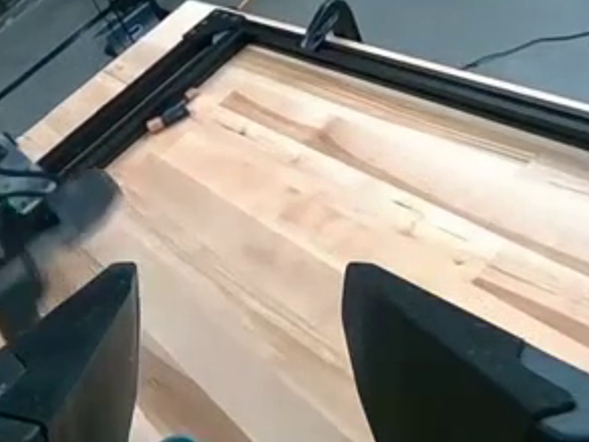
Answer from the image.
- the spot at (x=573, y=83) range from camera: 179 cm
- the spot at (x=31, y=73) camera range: 281 cm
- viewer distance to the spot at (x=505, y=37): 200 cm
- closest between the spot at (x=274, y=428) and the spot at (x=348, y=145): the spot at (x=274, y=428)
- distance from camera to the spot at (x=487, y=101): 56 cm
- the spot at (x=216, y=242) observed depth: 58 cm
